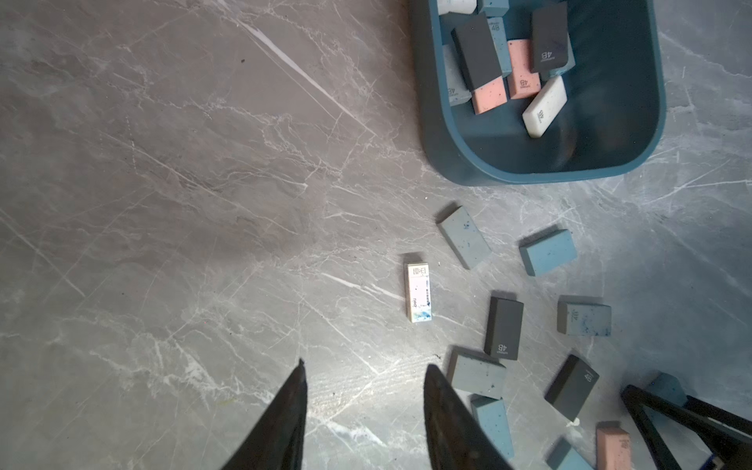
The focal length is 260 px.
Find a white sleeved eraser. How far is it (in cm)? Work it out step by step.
Location: (418, 291)
Endpoints: (415, 262), (419, 321)
Span in pixels = √((419 - 415)² + (321 - 262)²) = 59 px
Actual span ≈ 4.3 cm
Distance = focal length × actual span / span in pixels = 260 × 4.3 / 59 = 18.9 cm
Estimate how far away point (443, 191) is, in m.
0.22
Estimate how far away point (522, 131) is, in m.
0.23
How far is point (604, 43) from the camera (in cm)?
20.5
